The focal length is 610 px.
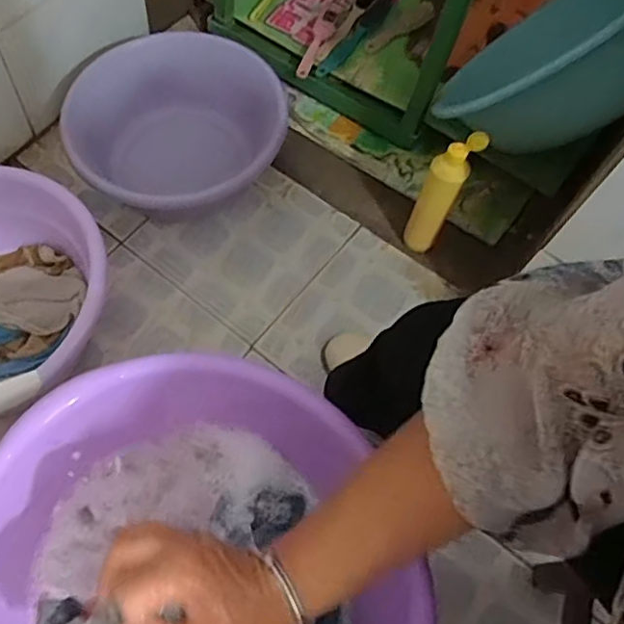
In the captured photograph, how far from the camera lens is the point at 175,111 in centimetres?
105.3

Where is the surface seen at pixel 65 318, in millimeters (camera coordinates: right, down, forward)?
(-375, 10, 871)

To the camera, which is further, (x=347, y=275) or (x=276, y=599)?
(x=347, y=275)

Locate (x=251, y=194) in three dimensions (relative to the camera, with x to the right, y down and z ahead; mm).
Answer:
(-109, -206, 1039)

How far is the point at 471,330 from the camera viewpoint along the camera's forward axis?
15.98 inches

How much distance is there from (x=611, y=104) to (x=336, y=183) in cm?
43.0

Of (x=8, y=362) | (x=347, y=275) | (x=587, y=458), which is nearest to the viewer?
(x=587, y=458)

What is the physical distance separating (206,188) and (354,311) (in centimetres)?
36.9

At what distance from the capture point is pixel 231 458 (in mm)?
598

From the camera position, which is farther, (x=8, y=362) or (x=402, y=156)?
(x=402, y=156)

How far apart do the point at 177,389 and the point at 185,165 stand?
0.661 m

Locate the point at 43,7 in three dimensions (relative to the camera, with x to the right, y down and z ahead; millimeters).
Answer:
(-468, -532, 966)

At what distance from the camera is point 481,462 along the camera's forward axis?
1.243ft

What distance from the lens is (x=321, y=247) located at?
3.371 ft

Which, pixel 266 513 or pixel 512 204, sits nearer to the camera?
pixel 266 513

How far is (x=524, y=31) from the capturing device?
3.385ft

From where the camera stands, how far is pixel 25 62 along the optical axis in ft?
3.096

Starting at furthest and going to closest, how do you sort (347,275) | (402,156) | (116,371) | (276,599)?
(402,156)
(347,275)
(116,371)
(276,599)

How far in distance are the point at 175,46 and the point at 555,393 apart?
0.882 metres

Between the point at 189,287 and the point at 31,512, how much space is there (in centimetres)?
48.9

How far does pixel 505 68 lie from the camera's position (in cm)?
105.6

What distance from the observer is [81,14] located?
101.7cm

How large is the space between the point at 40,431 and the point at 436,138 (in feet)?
2.743
